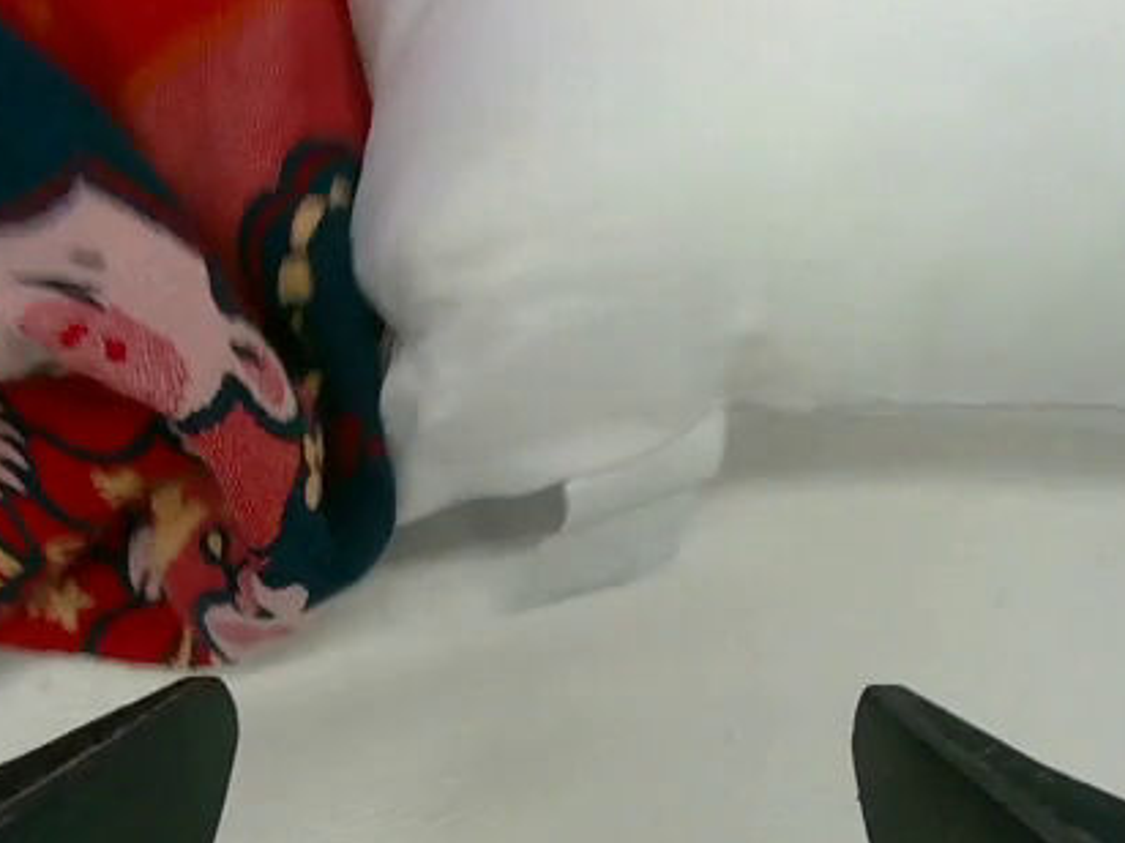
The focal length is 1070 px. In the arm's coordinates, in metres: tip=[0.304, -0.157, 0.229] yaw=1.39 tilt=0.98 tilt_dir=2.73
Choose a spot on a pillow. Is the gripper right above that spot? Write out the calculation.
Pillow: at (765, 156)
Spot straight below the gripper: (358, 667)
Offset right in the picture ≈ 0.058 m
Offset up in the picture ≈ 0.106 m
Picture right, in the arm's axes = (cos(yaw), sin(yaw)) = (cos(1.39), sin(1.39)) = (0.180, 0.984)
Picture up, in the arm's axes = (-sin(yaw), cos(yaw)) = (-0.984, 0.180)
Move = offset right × picture right + offset up × picture up = 0.058 × (0.180, 0.984) + 0.106 × (-0.984, 0.180) = (-0.094, 0.076) m
New position = tip + move = (0.304, -0.157) + (-0.094, 0.076) = (0.210, -0.081) m
Distance to move = √((-0.094)² + 0.076²) = 0.121 m
Lined up (within 0.02 m)? 0.121 ≥ 0.02, so no
